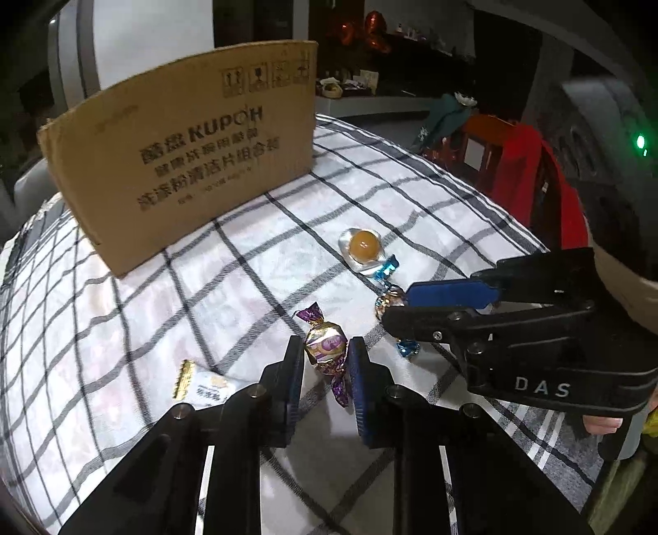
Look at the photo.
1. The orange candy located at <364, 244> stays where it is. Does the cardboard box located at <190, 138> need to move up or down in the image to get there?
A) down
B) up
A)
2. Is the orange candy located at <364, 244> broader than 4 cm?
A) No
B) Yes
A)
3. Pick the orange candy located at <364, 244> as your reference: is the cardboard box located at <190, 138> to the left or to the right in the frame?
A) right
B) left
B)
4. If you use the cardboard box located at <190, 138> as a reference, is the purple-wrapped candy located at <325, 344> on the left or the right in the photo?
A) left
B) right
B)
